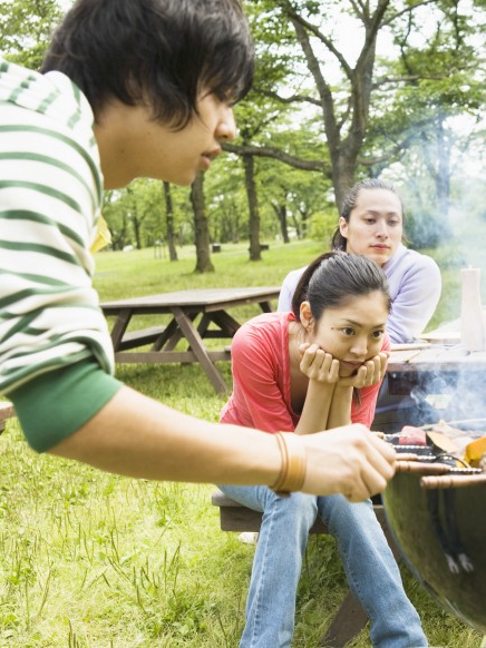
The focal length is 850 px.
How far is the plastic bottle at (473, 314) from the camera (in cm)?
330.9
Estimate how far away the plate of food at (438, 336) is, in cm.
373.6
